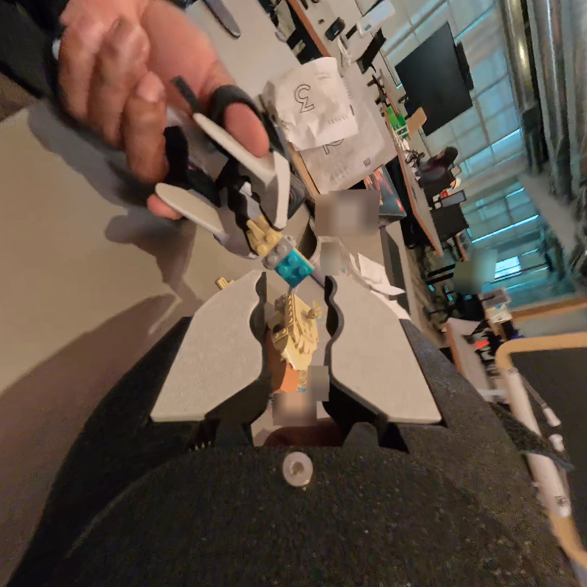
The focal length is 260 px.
> From where the camera sits, does the spot at pixel (31,83) lie nearer than the spot at pixel (584,137)?
[A] No
[B] Yes
[B] Yes
> From where the camera sits, does the spot at pixel (193,423) lie nearer than the spot at pixel (206,161)?
[A] No
[B] Yes
[B] Yes
> Estimate the distance from the camera to the spot at pixel (48,532).
[A] 14 mm
[B] 25 mm
[C] 81 mm
[D] 45 mm
[D] 45 mm
> What's the camera depth reading for the spot at pixel (230,464)?
[A] 30 mm
[B] 51 mm
[B] 51 mm
> how far between the spot at pixel (193,423) and the spot at pixel (48,532)
[A] 27 mm
[B] 13 mm
[C] 7 mm
[A] 27 mm
> Report the depth value at the spot at pixel (267,574).
[A] 78 mm
[B] 39 mm
[C] 160 mm
[D] 325 mm
[B] 39 mm
> What is the Euclidean distance between the spot at pixel (267,574) and the spot at pixel (584,137)?
[A] 3201 mm
[B] 6623 mm
[B] 6623 mm
